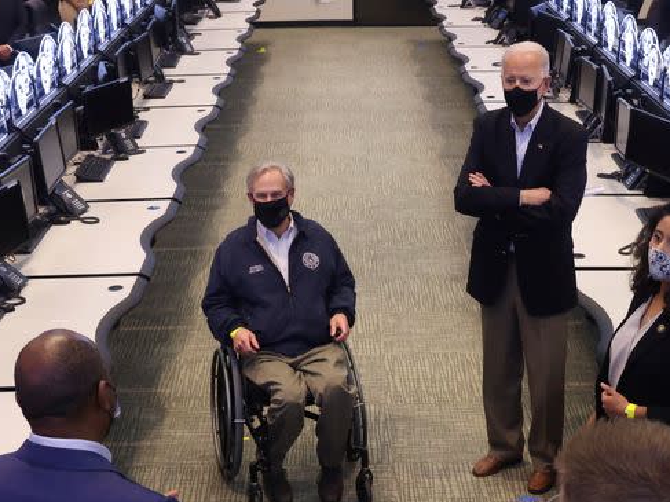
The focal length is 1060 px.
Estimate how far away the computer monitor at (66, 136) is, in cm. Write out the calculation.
Opposite edges: (72, 101), (67, 165)
Physical size ≈ 35.7 cm
Size in pixels = sqrt((72 - 67)^2 + (165 - 101)^2) = 64 px
Depth = focal length * physical size / size in pixels = 1060 * 35.7 / 64 = 591.3 cm
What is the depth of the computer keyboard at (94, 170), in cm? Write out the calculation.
Opposite edges: (75, 168), (111, 168)
Physical size ≈ 20.7 cm
Size in pixels = 111 - 75 = 36 px
Depth = focal length * physical size / size in pixels = 1060 * 20.7 / 36 = 609.5 cm
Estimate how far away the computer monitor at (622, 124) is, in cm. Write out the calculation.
Opposite edges: (626, 100), (622, 157)
Physical size ≈ 31.5 cm
Size in pixels = sqrt((626 - 622)^2 + (157 - 100)^2) = 57 px
Depth = focal length * physical size / size in pixels = 1060 * 31.5 / 57 = 585.8 cm
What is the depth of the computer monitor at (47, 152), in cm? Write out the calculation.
Opposite edges: (51, 120), (46, 193)
Physical size ≈ 37.7 cm
Size in pixels = sqrt((51 - 46)^2 + (193 - 120)^2) = 73 px
Depth = focal length * physical size / size in pixels = 1060 * 37.7 / 73 = 547.4 cm
